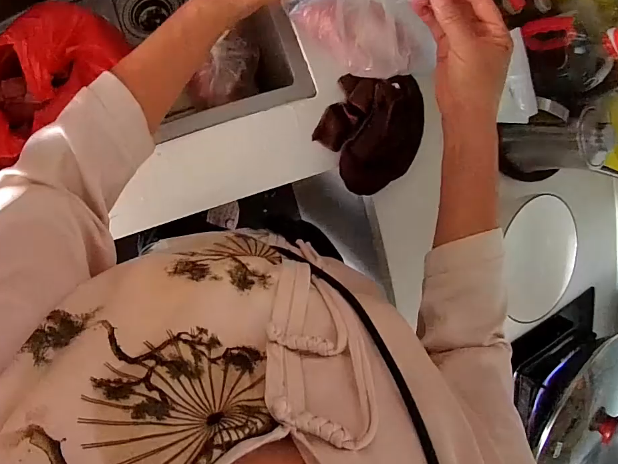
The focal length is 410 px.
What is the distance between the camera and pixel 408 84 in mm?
512

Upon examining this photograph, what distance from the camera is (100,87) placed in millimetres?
263

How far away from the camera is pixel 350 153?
0.51 m

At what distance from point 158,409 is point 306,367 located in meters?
0.09

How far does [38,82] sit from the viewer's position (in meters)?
0.45

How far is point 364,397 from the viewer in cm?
20.9

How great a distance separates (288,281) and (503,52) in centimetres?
25.6

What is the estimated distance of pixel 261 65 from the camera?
63.0cm

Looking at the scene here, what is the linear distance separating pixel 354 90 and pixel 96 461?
19.83 inches

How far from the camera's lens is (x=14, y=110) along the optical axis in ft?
1.89

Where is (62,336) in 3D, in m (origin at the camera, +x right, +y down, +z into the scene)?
(-0.123, 0.055, 0.177)

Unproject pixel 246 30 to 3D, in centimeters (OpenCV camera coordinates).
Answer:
(-8.8, -32.6, 60.1)

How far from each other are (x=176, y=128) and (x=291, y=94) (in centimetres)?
15.8

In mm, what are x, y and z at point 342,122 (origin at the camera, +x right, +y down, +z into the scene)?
(48, -142, 528)

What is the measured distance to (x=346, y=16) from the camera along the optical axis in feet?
1.26

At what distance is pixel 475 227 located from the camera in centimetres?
34.5
